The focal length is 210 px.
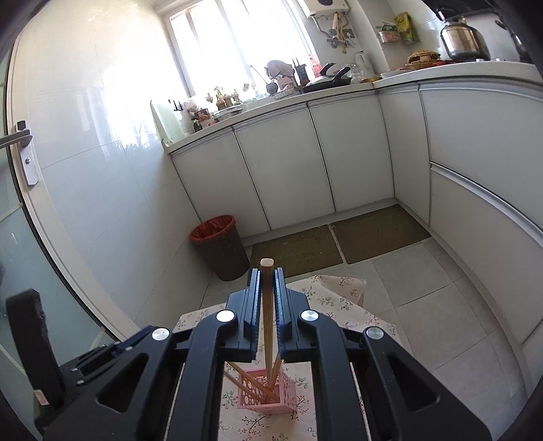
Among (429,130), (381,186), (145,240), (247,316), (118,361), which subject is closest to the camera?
(118,361)

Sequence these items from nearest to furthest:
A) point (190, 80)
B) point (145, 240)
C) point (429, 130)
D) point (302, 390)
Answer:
point (302, 390) < point (429, 130) < point (145, 240) < point (190, 80)

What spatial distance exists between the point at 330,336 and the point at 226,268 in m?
1.071

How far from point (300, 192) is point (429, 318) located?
90.6cm

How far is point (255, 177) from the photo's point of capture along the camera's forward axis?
1.125 meters

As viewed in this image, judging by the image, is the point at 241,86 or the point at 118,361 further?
the point at 241,86

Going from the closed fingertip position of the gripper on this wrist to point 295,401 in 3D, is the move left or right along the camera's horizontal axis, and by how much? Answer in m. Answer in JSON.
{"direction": "right", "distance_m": 0.050}

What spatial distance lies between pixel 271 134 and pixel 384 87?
0.647 metres

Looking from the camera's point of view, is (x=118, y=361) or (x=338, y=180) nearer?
(x=118, y=361)

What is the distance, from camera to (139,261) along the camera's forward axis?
698 millimetres

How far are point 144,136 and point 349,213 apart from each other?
1.239m

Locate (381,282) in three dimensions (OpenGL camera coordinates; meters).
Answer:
(0.475, -0.245, -0.761)

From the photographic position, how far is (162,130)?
3.292 feet

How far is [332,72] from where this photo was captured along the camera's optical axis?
102.6 cm

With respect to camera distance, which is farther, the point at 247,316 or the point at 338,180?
the point at 338,180

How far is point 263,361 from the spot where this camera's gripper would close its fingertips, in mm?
383

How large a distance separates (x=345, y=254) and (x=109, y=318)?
100.7cm

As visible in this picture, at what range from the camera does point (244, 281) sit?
1089 mm

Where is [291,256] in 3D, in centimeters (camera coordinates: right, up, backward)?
(12.9, -17.5, -113.7)

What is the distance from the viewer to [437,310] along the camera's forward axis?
1.719 feet

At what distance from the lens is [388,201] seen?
45.88 inches

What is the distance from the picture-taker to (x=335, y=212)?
121.2 cm

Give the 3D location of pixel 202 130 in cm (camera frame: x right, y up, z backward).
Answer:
(-34.4, 49.4, -98.7)

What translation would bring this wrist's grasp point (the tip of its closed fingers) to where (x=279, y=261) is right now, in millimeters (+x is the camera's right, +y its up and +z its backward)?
(64, -167, -1002)

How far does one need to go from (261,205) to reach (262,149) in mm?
328

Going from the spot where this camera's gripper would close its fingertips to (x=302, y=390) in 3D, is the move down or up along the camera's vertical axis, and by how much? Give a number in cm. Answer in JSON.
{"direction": "down", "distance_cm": 28.8}

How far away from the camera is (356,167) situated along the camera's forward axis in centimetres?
106.2
